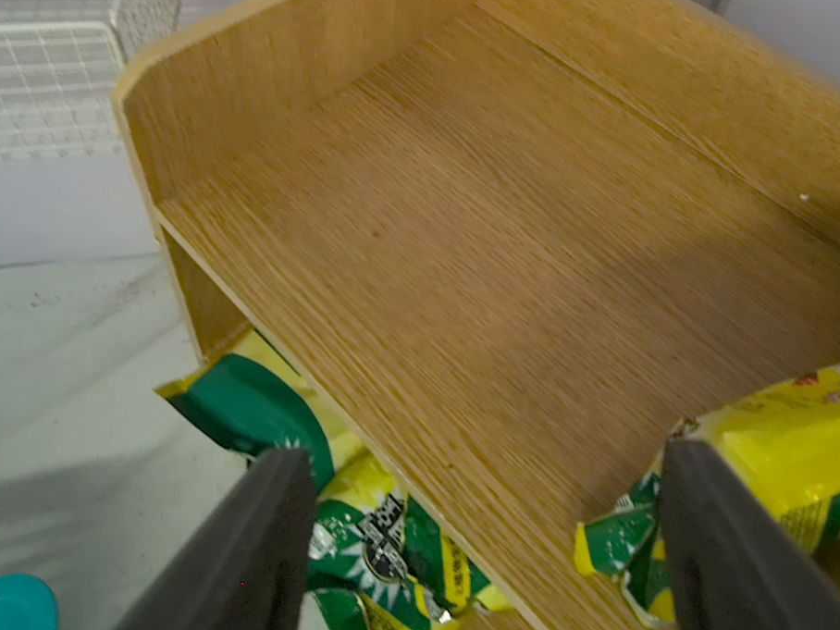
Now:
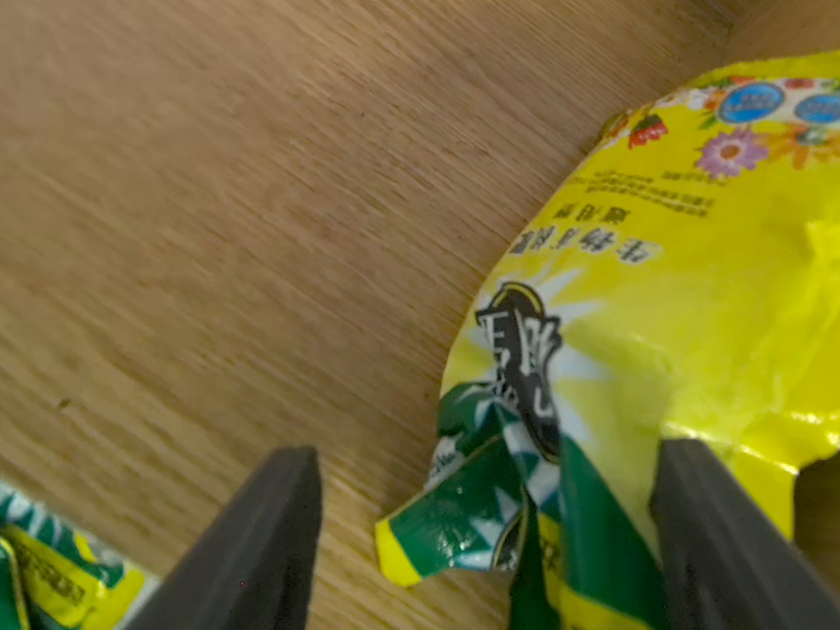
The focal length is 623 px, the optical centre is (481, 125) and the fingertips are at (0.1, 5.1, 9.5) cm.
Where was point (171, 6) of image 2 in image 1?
[493, 258]
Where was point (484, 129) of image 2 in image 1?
[675, 342]
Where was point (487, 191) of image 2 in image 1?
[676, 384]
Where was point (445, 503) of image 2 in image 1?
[618, 527]
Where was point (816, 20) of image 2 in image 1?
out of view
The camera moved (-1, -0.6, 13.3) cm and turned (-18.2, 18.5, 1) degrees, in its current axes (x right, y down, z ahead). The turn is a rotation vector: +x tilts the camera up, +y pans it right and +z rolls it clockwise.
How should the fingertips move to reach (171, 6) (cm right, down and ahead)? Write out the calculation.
Same point in image 1: (493, 258)
Lens distortion: small
With the camera's turn undone = (493, 258) rotated by (18.2, -18.5, -1) degrees = (286, 59)
Shift in x = 286 - 171 = 115 px
Pixels from centre = 286 - 481 = -195 px
Depth = (focal length · move right - pixels from centre · move ahead) / shift = (623 · (-1) - (-195) · 13.3) / 115 = (-623 - (-2593.5)) / 115 = 1970.5 / 115 = 17.1 cm
Right of the camera ≈ -8.5 cm
Down from the camera ≈ -3.0 cm
Offset = (right, down, depth) - fingertips = (-8.5, -3.0, 17.1) - (0.1, 5.1, 9.5) = (-8.6, -8.1, 7.6) cm
Between the fingers? no
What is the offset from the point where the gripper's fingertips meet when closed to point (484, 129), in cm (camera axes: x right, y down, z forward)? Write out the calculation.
Same point in image 1: (675, 342)
Lens distortion: small
With the camera's turn undone = (675, 342) rotated by (18.2, -18.5, -1) degrees = (464, 128)
Shift in x = 464 - 484 = -20 px
Pixels from centre = 464 - 481 = -17 px
Depth = (focal length · move right - pixels from centre · move ahead) / shift = (623 · (-1) - (-17) · 13.3) / (-20) = (-623 - (-226.1)) / (-20) = -396.9 / (-20) = 19.8 cm
Right of the camera = (x - centre x) · depth / focal length = (484 - 481) · 19.8 / 623 = 0.1 cm
Down from the camera = (y - centre y) · depth / focal length = (129 - 125) · 19.8 / 623 = 0.1 cm
Offset = (right, down, depth) - fingertips = (0.1, 0.1, 19.8) - (0.1, 5.1, 9.5) = (0.0, -5.0, 10.3) cm
Between the fingers? no
